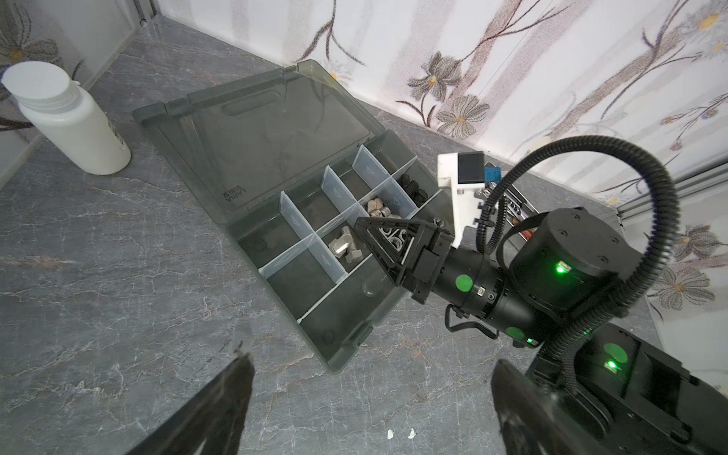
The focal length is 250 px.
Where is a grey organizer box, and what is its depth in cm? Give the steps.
Location: (281, 155)
Opposite edges: (234, 243), (383, 128)
Span in pixels = √((383 − 234)² + (243 − 128)²) = 188 px
Real span ≈ 29.3 cm
Depth = focal length × real span ÷ span in pixels = 250 × 29.3 ÷ 188 = 39.0 cm
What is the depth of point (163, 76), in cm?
37.8
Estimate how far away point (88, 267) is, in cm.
26.6
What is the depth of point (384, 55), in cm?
46.9
